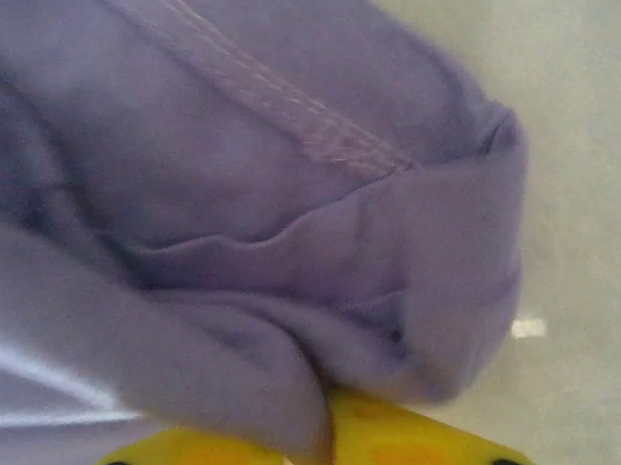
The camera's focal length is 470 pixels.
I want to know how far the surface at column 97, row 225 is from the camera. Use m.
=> 0.089 m
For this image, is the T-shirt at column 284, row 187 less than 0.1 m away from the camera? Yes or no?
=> Yes
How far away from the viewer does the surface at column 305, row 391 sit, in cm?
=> 8.6 cm
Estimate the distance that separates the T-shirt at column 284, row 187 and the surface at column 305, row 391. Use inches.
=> 1.5 in
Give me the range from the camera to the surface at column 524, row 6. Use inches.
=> 2.7 in
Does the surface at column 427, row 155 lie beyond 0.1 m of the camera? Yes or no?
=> No
